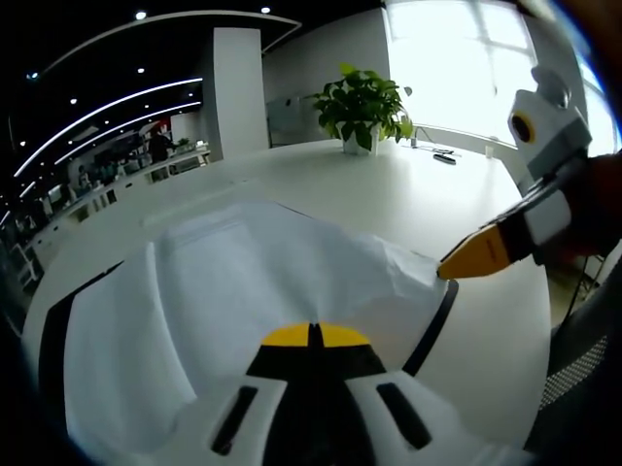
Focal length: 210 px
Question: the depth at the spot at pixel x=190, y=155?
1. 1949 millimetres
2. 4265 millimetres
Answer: 1

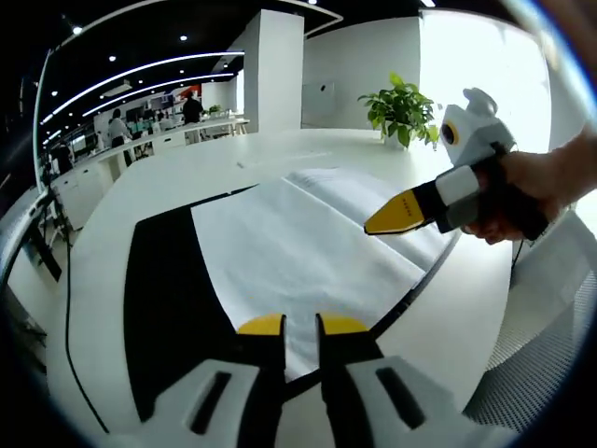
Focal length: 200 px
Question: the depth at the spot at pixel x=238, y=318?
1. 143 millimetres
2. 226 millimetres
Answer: 1

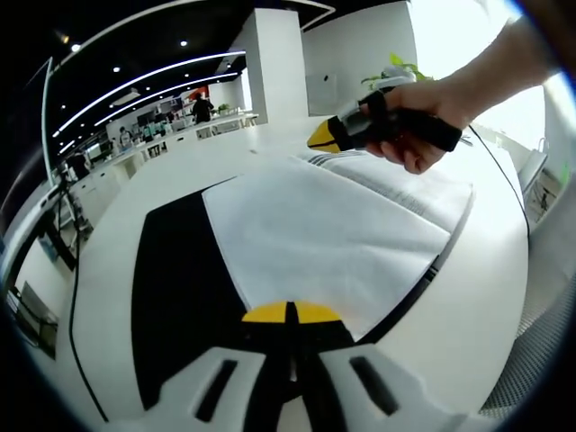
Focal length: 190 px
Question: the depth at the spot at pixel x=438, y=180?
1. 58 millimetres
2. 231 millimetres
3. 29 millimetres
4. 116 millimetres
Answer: 2

